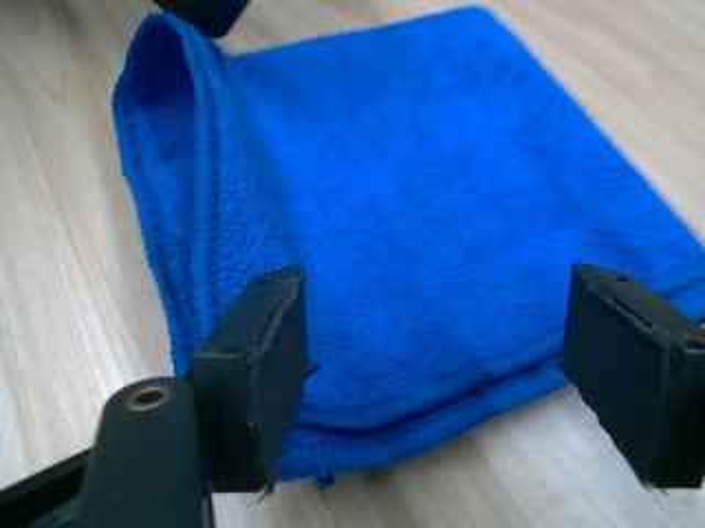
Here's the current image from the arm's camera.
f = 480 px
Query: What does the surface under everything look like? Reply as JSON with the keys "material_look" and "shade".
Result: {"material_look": "wood grain", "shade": "light"}
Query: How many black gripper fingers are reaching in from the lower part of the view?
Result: Two
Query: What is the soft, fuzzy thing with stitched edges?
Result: A folded cloth or towel
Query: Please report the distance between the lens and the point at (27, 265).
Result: 0.162 metres
